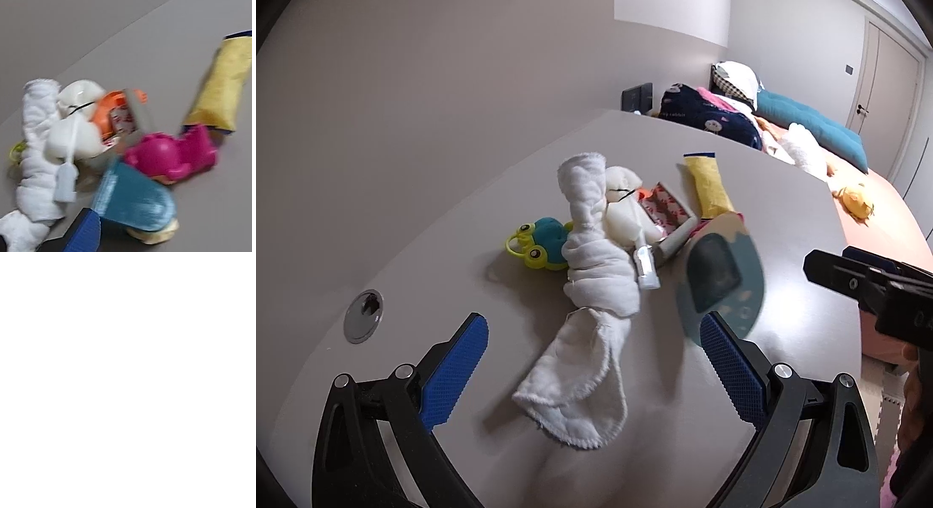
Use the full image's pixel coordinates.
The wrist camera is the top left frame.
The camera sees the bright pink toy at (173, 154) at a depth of 20 cm.
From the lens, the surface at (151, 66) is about 36 cm away.
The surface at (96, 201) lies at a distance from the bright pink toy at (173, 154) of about 6 cm.
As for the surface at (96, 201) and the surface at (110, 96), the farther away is the surface at (110, 96).
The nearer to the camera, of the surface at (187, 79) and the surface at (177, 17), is the surface at (187, 79).
